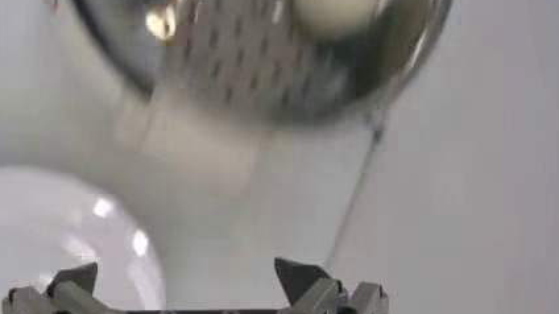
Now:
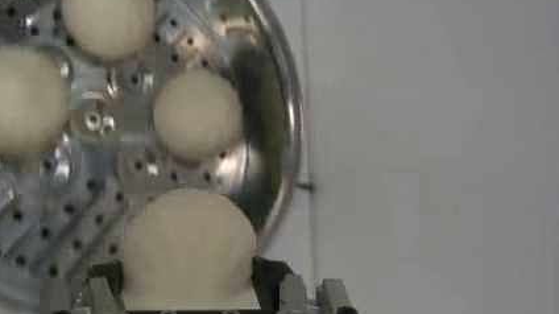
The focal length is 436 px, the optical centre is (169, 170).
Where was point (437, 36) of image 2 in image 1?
out of view
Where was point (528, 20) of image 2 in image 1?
out of view
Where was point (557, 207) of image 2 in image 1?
out of view
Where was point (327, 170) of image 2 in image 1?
[400, 126]
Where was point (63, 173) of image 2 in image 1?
out of view
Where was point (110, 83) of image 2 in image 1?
out of view
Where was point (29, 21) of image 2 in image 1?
out of view
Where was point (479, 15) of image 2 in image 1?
out of view
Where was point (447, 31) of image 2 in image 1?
out of view
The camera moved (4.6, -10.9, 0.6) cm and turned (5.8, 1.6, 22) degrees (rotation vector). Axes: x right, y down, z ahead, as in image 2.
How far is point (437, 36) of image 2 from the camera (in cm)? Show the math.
In image 1: out of view, so can't triangulate
Depth ~ 46.2 cm
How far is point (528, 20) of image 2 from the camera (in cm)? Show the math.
In image 1: out of view, so can't triangulate
Depth ~ 38.4 cm
